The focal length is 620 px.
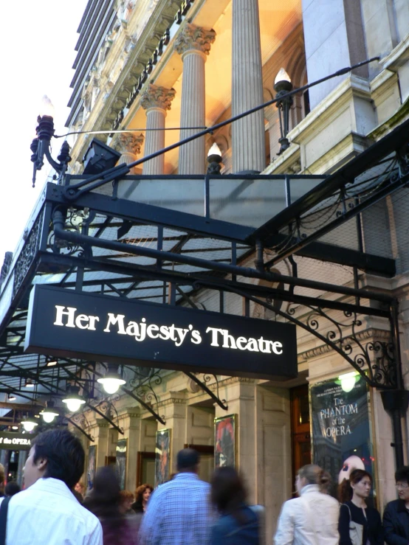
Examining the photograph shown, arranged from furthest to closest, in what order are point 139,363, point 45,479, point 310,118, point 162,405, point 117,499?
point 162,405 > point 310,118 > point 139,363 > point 117,499 > point 45,479

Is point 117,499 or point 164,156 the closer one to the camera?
point 117,499

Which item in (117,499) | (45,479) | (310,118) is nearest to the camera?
(45,479)

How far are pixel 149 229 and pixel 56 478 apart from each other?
21.9 ft

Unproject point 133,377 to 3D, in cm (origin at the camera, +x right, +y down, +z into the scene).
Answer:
(-199, 295, 1741)

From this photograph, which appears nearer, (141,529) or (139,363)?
(141,529)

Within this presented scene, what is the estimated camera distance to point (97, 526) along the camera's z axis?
2373 millimetres

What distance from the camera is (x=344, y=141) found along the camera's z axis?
31.8ft

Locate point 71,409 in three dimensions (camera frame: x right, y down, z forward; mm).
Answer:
(-3719, 3854, 17344)

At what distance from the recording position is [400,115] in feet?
29.3

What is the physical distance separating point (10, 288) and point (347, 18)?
7.44m

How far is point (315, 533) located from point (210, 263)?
329cm

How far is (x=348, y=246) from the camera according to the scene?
31.3 ft

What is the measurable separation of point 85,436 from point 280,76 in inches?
654

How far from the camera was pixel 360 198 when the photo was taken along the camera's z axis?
7574 mm

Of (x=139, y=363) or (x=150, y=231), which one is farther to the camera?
(x=150, y=231)

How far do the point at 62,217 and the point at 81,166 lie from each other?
2557 centimetres

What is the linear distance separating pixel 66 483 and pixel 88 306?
4261 mm

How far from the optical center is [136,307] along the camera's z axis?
693 centimetres

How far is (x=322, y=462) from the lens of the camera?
8969mm

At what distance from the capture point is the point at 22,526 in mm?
2217

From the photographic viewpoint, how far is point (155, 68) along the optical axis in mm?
20672

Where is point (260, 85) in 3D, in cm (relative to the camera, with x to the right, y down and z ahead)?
(126, -421, 1394)
